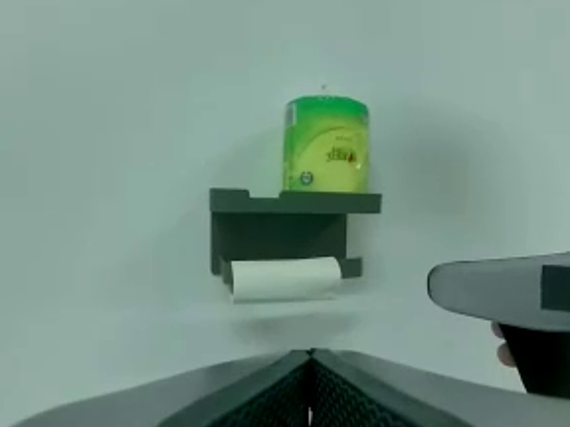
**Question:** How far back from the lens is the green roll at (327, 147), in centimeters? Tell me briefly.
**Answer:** Seen from the camera, the green roll at (327, 147) lies at a depth of 27.7 centimeters.

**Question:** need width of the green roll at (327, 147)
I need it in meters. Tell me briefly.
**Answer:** Side to side, the width of the green roll at (327, 147) is about 0.086 meters.

